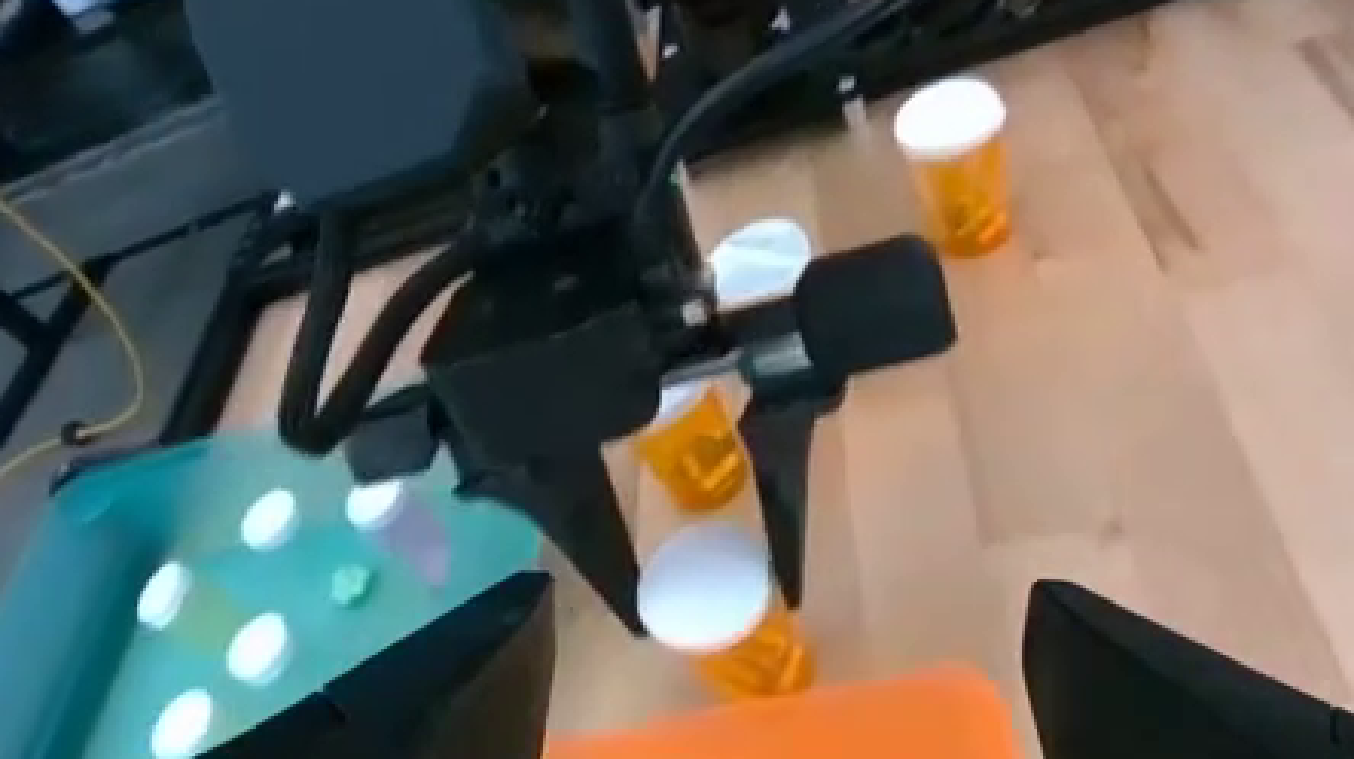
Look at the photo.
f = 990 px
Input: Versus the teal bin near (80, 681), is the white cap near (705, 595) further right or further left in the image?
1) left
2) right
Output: 2
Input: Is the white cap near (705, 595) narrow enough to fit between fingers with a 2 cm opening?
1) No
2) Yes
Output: 1
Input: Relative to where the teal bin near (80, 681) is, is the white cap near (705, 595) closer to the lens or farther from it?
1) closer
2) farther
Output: 1
